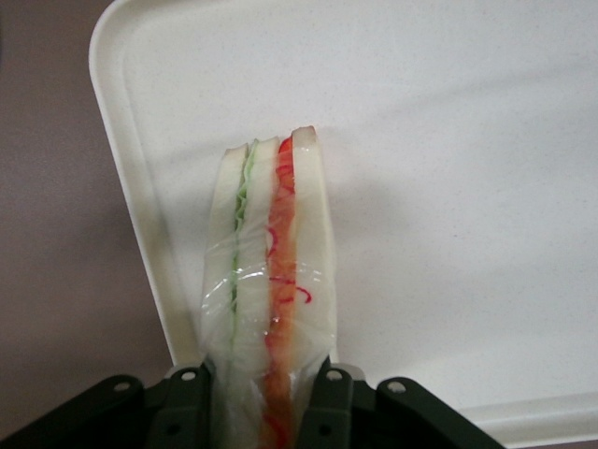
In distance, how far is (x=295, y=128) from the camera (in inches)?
7.30

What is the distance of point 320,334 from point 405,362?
10.7 centimetres

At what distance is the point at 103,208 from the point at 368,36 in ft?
0.550

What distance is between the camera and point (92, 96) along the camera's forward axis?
19.1 centimetres

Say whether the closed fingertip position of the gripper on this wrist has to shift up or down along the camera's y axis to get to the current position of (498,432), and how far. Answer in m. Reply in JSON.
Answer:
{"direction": "down", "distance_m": 0.066}

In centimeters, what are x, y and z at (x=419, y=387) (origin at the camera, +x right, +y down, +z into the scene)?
(3.6, 4.8, 10.9)

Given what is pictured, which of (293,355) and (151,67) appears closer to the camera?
(293,355)

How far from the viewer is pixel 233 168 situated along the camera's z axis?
6.55 inches

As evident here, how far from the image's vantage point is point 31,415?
0.231m

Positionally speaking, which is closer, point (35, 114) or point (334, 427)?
point (334, 427)

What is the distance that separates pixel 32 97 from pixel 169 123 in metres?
0.077

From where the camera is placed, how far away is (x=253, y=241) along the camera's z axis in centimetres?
13.7

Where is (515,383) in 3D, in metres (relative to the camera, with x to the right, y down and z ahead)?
(0.122, 0.088, 0.205)

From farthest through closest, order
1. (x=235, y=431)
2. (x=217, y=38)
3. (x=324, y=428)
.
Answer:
(x=217, y=38) → (x=235, y=431) → (x=324, y=428)

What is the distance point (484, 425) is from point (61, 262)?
26.5 cm

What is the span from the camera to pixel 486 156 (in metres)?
0.183

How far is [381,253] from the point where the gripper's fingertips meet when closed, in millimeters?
75

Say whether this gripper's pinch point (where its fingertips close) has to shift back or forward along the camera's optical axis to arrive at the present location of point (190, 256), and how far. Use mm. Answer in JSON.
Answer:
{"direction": "forward", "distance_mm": 38}

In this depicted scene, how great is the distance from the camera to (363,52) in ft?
0.580

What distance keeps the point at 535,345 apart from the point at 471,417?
0.184ft

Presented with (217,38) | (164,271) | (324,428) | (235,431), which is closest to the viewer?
(324,428)

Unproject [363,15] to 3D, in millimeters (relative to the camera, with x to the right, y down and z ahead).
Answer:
(30, -103, 174)

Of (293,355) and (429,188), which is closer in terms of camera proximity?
(293,355)

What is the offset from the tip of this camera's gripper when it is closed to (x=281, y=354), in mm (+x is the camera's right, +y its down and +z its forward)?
(6, -13, -48)

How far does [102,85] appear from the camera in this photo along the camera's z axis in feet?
0.589

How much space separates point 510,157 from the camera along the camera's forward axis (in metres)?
0.182
